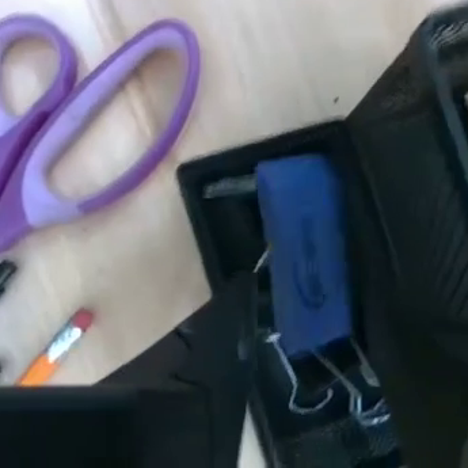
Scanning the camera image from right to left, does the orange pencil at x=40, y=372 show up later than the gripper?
yes
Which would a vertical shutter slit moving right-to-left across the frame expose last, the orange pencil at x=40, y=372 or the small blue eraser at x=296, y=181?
the orange pencil
